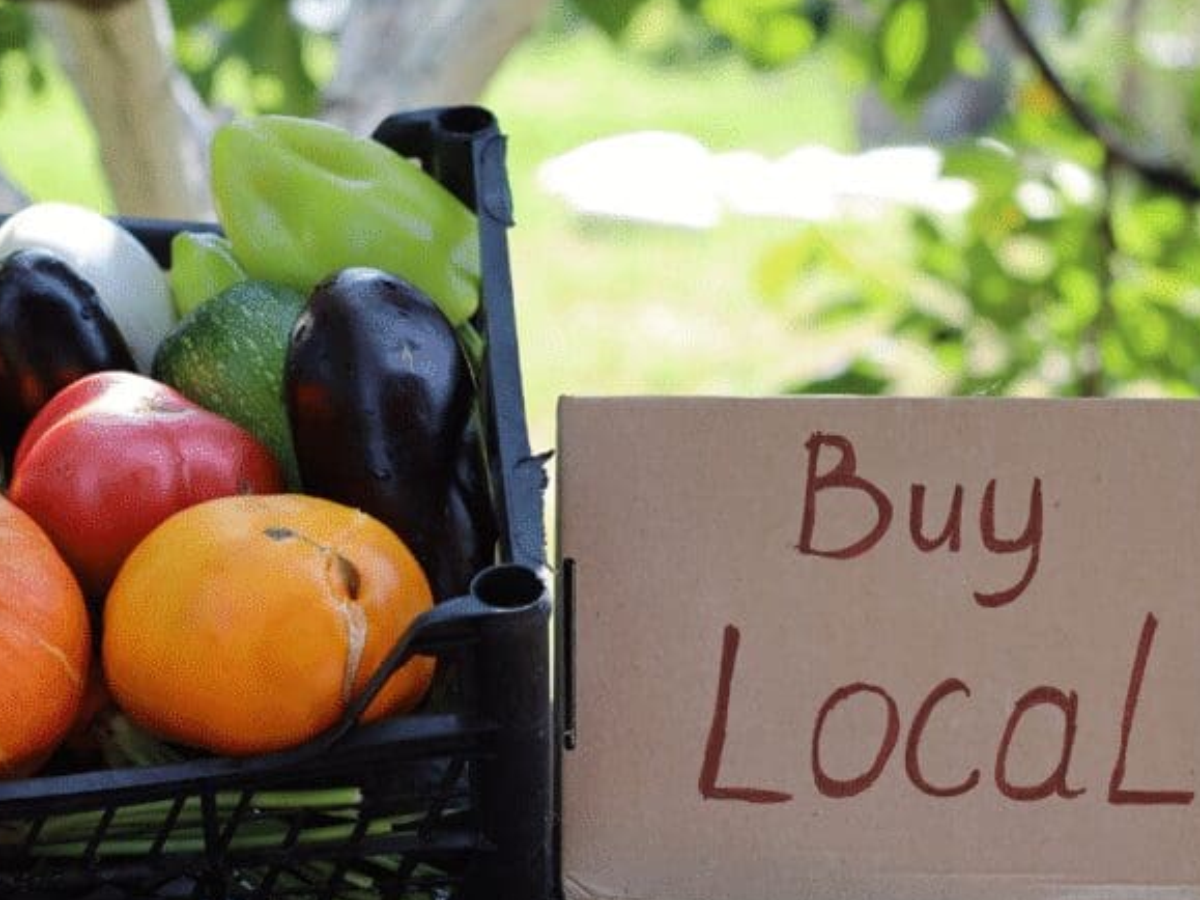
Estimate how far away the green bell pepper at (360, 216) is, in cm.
113.4
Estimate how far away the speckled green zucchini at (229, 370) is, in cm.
104.2
